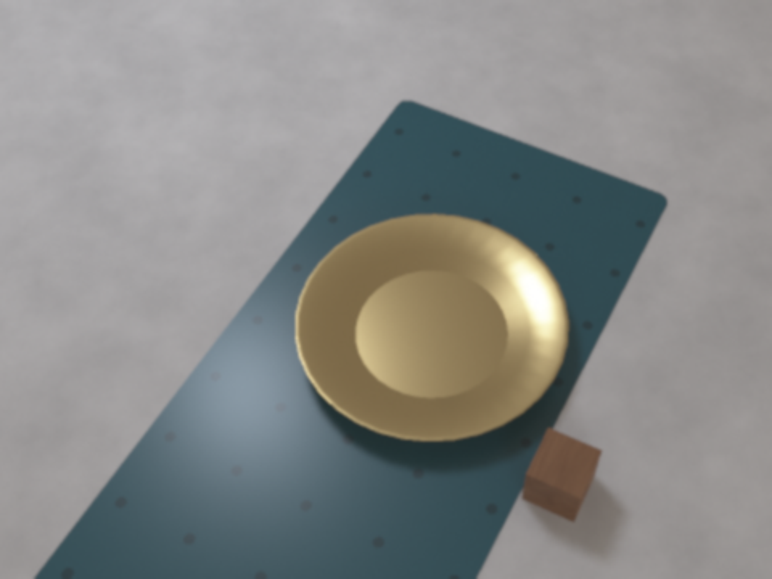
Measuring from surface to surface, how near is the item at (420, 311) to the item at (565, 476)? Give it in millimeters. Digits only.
24
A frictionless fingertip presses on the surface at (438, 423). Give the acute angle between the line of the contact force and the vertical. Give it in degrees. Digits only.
23
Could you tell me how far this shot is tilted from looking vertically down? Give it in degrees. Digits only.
36
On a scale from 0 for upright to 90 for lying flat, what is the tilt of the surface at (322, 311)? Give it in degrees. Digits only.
67
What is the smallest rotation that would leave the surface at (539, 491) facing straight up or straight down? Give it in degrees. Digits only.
90
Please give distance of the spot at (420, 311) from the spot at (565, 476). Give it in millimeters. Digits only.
176
